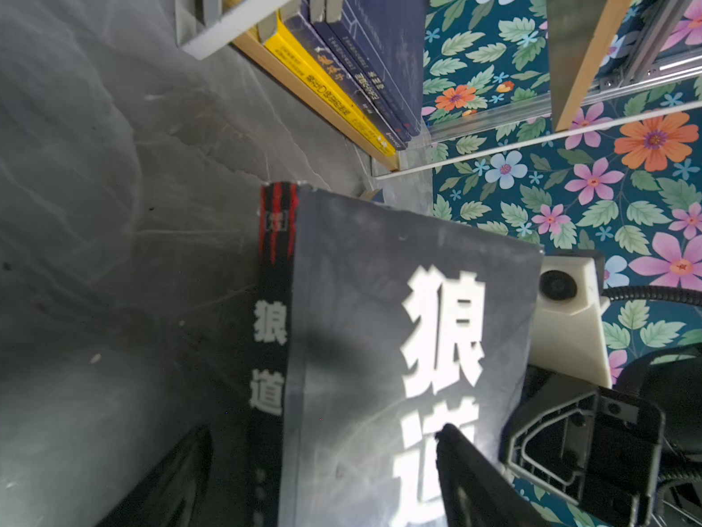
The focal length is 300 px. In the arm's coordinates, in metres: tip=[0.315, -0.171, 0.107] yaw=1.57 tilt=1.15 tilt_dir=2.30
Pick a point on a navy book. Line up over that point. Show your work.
Navy book: pixel (378, 30)
Spot straight below the gripper: (148, 408)
Offset right in the picture ≈ 0.070 m
Offset up in the picture ≈ 0.211 m
Picture right, in the arm's axes = (cos(yaw), sin(yaw)) = (cos(1.57), sin(1.57)) = (0.001, 1.000)
Picture up, in the arm's axes = (-sin(yaw), cos(yaw)) = (-1.000, 0.001)
Move = offset right × picture right + offset up × picture up = 0.070 × (0.001, 1.000) + 0.211 × (-1.000, 0.001) = (-0.211, 0.070) m
Target = tip + move = (0.315, -0.171) + (-0.211, 0.070) = (0.104, -0.101) m
Length of the move = √((-0.211)² + 0.070²) = 0.222 m
Already lined up (within 0.02 m)? 0.222 ≥ 0.02, so no
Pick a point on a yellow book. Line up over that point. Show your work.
Yellow book: pixel (283, 43)
Spot straight below the gripper: (148, 408)
Offset right in the picture ≈ 0.022 m
Offset up in the picture ≈ 0.179 m
Picture right, in the arm's axes = (cos(yaw), sin(yaw)) = (cos(1.57), sin(1.57)) = (0.001, 1.000)
Picture up, in the arm's axes = (-sin(yaw), cos(yaw)) = (-1.000, 0.001)
Move = offset right × picture right + offset up × picture up = 0.022 × (0.001, 1.000) + 0.179 × (-1.000, 0.001) = (-0.179, 0.022) m
Target = tip + move = (0.315, -0.171) + (-0.179, 0.022) = (0.136, -0.149) m
Length of the move = √((-0.179)² + 0.022²) = 0.180 m
Already lined up (within 0.02 m)? 0.180 ≥ 0.02, so no
